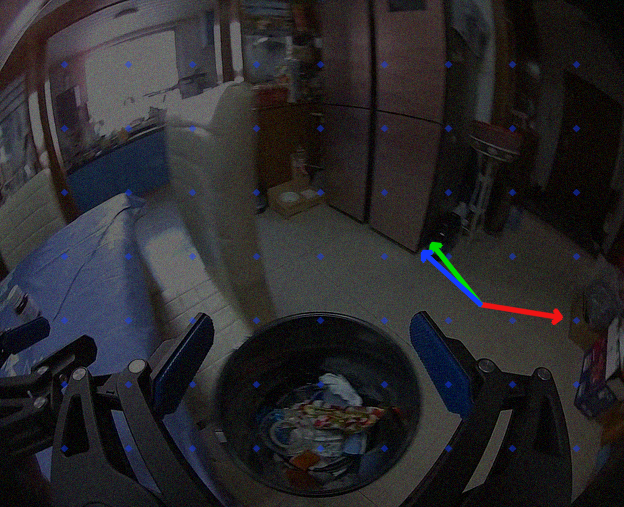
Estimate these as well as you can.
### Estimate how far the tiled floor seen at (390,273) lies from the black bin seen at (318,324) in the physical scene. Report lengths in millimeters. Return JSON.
{"answer_mm": 1093}

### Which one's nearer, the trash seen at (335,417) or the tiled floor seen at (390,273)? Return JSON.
{"answer": "trash"}

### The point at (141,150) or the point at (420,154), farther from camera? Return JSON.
{"answer": "point at (141,150)"}

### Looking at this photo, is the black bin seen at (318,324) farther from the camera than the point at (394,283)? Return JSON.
{"answer": false}

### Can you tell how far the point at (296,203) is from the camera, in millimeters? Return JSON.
{"answer_mm": 1775}

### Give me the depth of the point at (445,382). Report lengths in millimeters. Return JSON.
{"answer_mm": 67}

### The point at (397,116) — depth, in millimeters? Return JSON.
{"answer_mm": 1051}

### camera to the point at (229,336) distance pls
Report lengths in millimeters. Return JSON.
{"answer_mm": 536}

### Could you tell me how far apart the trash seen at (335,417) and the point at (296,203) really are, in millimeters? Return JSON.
{"answer_mm": 1595}

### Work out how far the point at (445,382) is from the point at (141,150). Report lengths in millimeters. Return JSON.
{"answer_mm": 3292}

